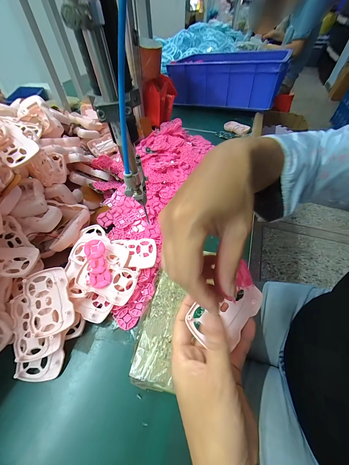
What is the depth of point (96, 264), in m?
0.28
